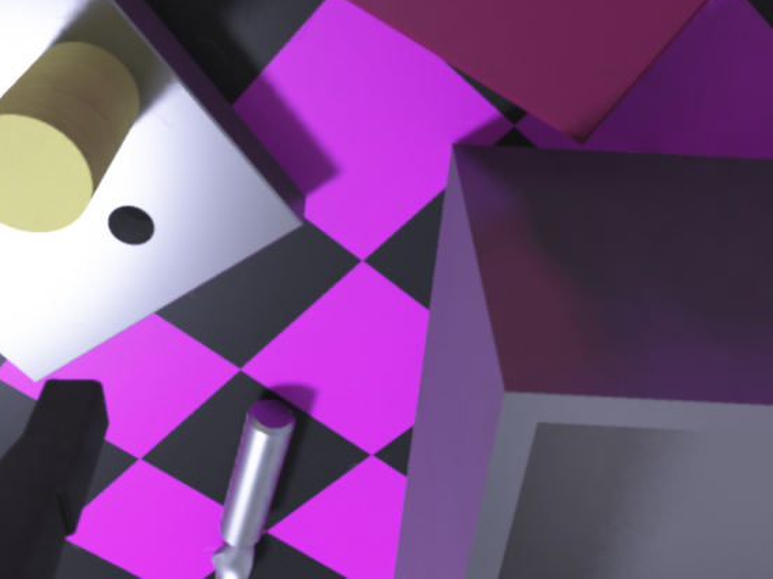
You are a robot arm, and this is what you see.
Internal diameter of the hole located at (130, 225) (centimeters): 1.0 centimeters
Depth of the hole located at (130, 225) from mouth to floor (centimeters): 1.0 centimeters
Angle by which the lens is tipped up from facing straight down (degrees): 37 degrees
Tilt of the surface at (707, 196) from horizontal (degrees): 90 degrees
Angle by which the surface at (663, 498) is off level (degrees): 0 degrees
